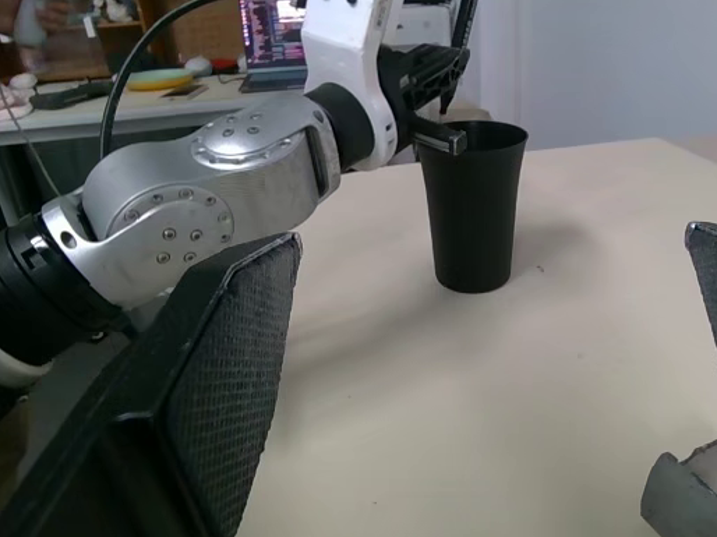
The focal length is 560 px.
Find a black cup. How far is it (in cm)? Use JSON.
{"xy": [473, 207], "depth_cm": 37.4}
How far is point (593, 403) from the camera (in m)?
0.299
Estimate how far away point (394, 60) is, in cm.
30.0
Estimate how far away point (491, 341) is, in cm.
35.7
